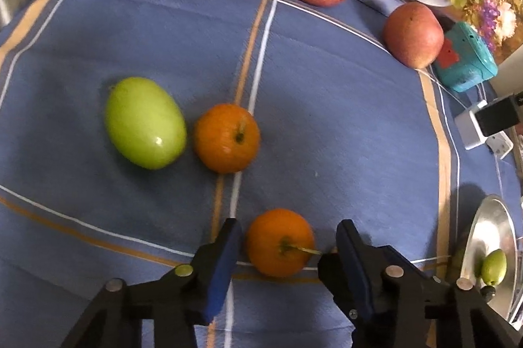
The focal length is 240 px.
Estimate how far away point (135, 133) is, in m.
0.097
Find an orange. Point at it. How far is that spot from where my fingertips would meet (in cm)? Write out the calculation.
Where the fingertips would meet: at (285, 222), depth ≈ 13.1 cm
Orange: at (225, 133), depth ≈ 11.8 cm
Ahead = object depth - fingertip depth = 11.8 - 13.1 = -1.3 cm
Right of the fingertips ≈ -3.0 cm
Down from the fingertips ≈ -4.7 cm
Distance = sqrt(ahead^2 + right^2 + down^2) = sqrt((-1.3)^2 + (-3.0)^2 + (-4.7)^2) = 5.7 cm
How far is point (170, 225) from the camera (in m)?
0.117
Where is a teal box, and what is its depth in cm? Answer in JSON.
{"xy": [464, 63], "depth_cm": 25.0}
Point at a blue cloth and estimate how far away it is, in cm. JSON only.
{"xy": [356, 130], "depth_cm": 18.7}
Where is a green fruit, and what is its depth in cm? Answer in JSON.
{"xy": [146, 126], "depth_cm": 9.9}
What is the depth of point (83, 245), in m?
0.092
